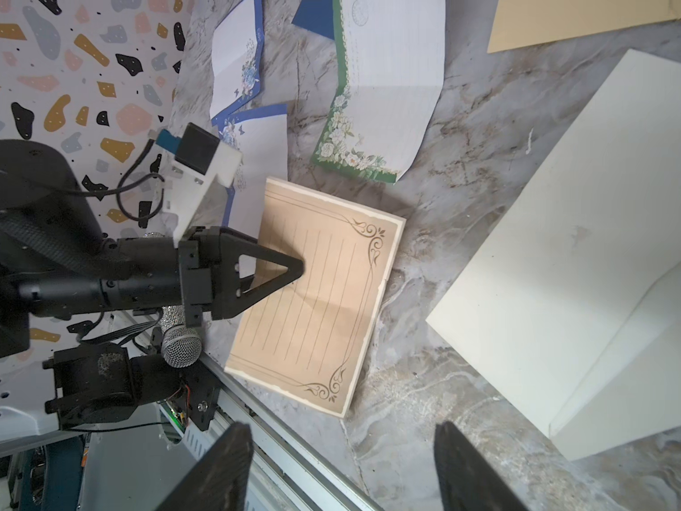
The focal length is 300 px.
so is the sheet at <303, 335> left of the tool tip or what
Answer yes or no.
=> yes
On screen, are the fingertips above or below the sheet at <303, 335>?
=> below
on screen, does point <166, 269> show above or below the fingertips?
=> above
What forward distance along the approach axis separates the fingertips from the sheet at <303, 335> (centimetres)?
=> 17.0 cm
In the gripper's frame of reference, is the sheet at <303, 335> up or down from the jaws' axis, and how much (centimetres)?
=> down by 9.9 cm
